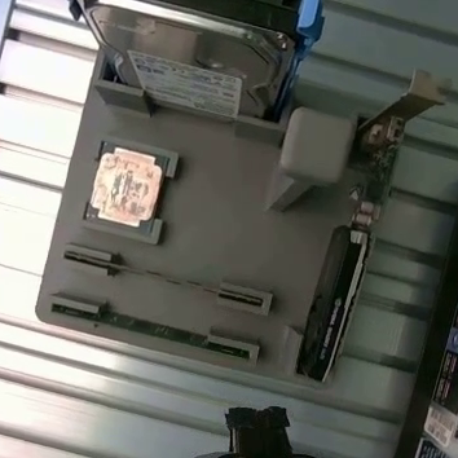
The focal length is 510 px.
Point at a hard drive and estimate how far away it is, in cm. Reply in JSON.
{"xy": [212, 43], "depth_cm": 23.0}
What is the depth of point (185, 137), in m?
0.358
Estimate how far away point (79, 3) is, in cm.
23.2
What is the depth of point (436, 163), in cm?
37.1
